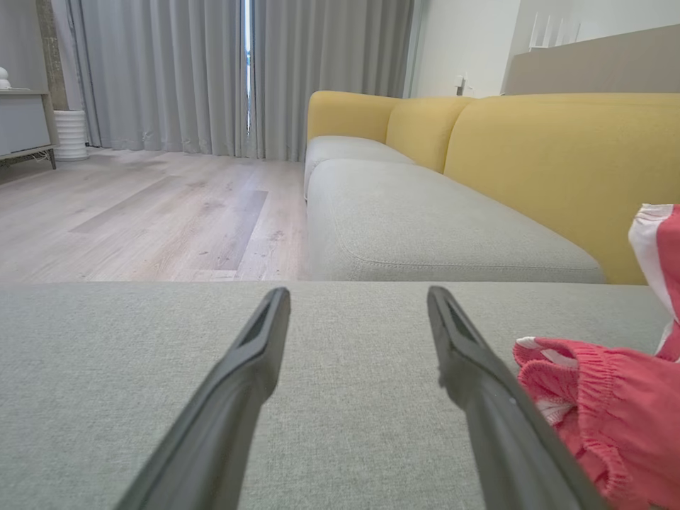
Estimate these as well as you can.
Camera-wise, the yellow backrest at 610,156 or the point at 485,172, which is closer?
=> yellow backrest at 610,156
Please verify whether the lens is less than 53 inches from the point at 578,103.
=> yes
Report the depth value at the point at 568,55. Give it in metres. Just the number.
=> 1.281
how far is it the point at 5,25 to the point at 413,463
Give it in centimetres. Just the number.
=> 345.4
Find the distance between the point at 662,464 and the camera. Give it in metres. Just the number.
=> 0.155
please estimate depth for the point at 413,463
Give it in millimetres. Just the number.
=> 191
